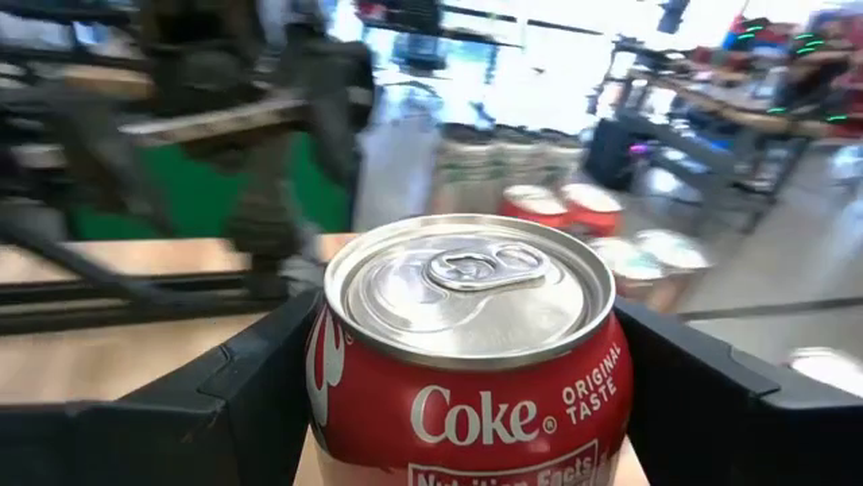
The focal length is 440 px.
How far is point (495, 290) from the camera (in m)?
0.09
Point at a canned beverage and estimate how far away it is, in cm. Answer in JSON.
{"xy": [468, 365], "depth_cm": 7.0}
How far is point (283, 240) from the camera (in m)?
0.54
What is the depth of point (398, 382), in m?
0.07
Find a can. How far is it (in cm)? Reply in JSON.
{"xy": [595, 208], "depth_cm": 41.7}
